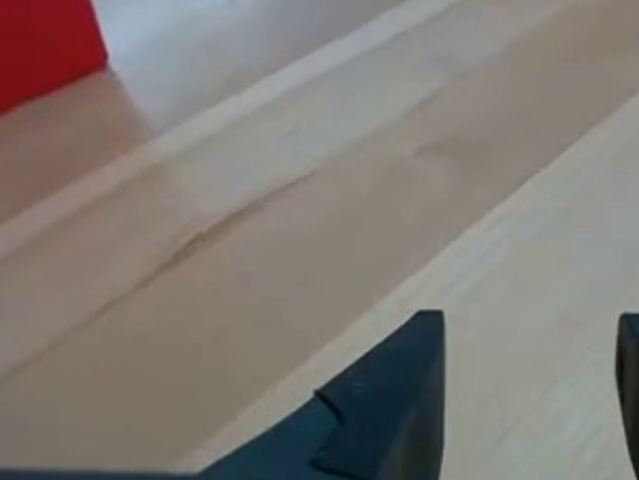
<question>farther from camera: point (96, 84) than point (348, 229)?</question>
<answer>yes</answer>
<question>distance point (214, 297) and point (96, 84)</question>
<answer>0.104 m</answer>
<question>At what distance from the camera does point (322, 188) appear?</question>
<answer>0.209 m</answer>
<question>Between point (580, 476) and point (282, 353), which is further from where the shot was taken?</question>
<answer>point (282, 353)</answer>
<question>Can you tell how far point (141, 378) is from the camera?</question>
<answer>0.177 m</answer>
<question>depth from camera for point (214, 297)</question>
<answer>0.189 m</answer>
